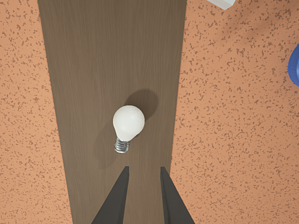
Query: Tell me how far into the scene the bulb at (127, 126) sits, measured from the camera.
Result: 26.5 cm
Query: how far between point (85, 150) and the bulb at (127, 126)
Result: 13.7 cm
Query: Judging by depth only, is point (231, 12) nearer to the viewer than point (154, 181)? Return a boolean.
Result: True
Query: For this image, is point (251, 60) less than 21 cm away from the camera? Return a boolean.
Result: False
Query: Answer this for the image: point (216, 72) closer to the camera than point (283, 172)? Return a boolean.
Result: True
